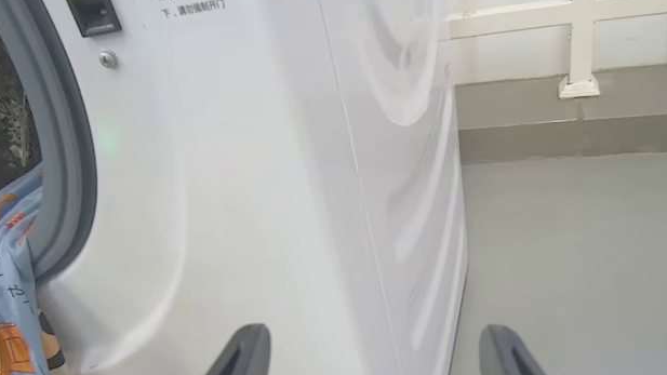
- Please verify whether the lens is less than 10cm from the washing machine located at column 272, row 136.
- No
- Can you tell if point column 211, row 142 is more than 51cm away from the camera?
- No
- Can you see whether point column 43, row 107 or point column 494, row 23 is farther from the camera?
- Point column 494, row 23
- Which is closer: point column 564, row 345, point column 485, row 81?
- Point column 564, row 345
- What distance is point column 390, row 124 from the camera at? Roughly is fine.
- Around 36cm
- Tell me the distance between the camera and point column 422, row 101. Roughly is fine.
- Around 45cm
- Between point column 485, row 81 and the washing machine located at column 272, row 136, what's the distance? Roughly is fine.
- Around 89cm
- For the log: distance between point column 564, row 345 and point column 422, row 101? Roughly is fine.
- Around 34cm
